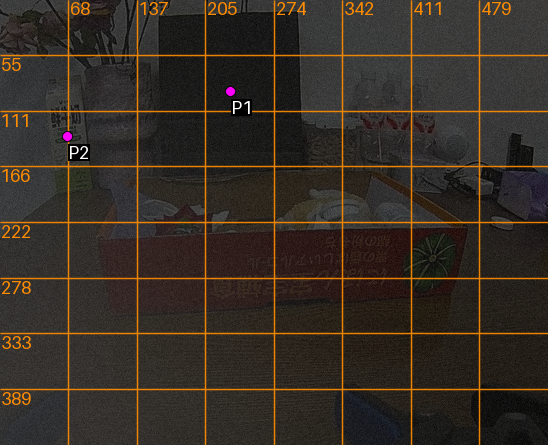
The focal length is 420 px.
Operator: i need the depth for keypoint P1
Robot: 72.9 centimeters
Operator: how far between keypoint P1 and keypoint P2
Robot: 32.3 centimeters
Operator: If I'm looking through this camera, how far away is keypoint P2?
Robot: 72.4 centimeters
